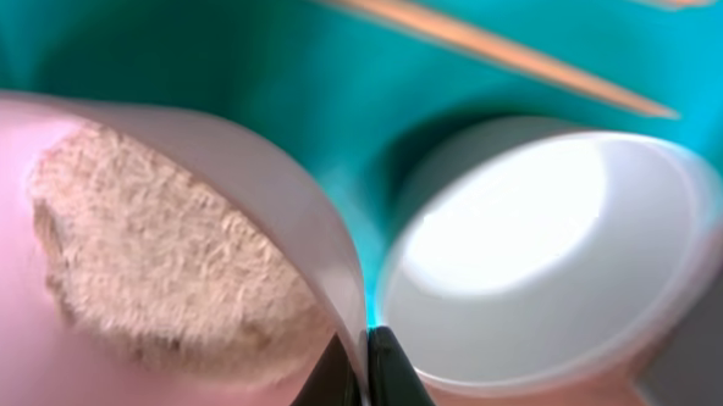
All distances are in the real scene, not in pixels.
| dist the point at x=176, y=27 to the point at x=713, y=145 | 22.6 centimeters. |
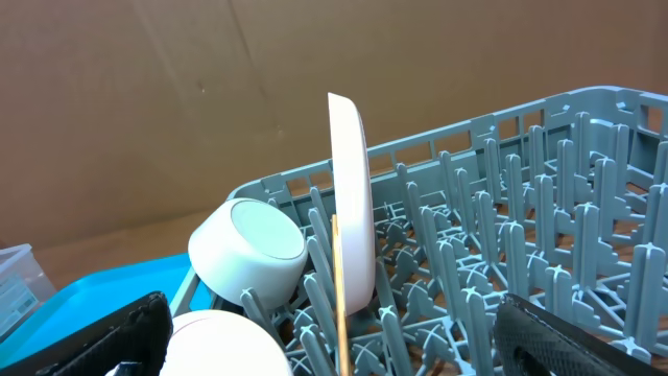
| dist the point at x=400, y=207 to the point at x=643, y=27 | 43.9 centimeters. |
